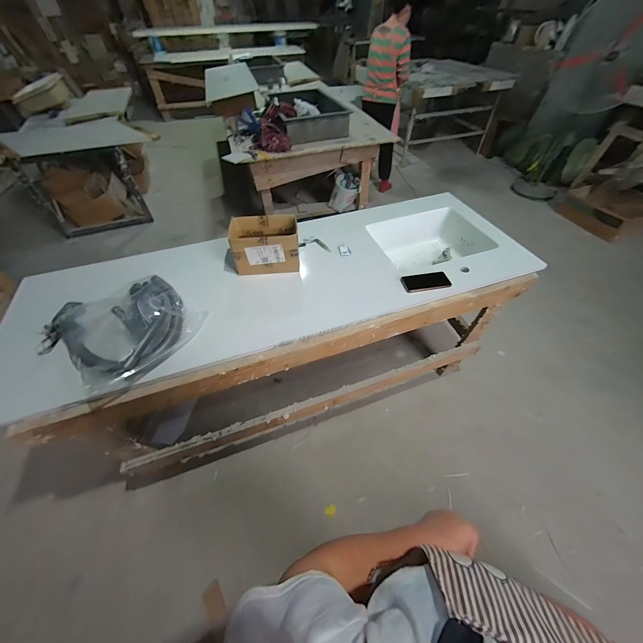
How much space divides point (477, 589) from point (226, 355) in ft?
2.592

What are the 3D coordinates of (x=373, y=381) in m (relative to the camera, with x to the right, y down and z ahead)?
(0.238, 0.274, 1.248)

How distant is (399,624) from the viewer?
8.35 inches

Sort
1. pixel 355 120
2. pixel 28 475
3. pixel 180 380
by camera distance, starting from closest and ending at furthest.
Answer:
1. pixel 180 380
2. pixel 28 475
3. pixel 355 120

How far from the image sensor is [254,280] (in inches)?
39.48

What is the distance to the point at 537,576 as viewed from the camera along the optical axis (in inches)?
43.18

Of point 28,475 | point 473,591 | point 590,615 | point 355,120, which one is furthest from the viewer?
point 355,120

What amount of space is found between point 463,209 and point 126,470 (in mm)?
1774

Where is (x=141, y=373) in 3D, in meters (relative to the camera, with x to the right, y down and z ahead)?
(-0.500, 0.144, 0.762)

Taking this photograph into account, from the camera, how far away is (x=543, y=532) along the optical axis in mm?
1146

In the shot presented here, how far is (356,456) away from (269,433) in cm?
44.9

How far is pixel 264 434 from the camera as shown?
1.384m

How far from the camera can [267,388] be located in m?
1.569

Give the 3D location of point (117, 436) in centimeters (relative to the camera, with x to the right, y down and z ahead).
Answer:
(-67.5, 38.1, 90.5)

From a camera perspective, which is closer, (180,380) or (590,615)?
(180,380)

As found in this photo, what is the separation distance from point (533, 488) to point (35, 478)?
232.4 cm

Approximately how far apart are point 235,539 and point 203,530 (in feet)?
0.491

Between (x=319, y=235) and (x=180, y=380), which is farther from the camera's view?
(x=319, y=235)

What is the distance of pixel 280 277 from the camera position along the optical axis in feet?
3.358

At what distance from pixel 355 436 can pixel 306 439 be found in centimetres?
25.1

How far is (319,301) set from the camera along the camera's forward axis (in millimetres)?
1045

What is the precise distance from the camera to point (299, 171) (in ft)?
6.569

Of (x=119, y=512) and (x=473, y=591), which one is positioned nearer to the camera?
(x=473, y=591)
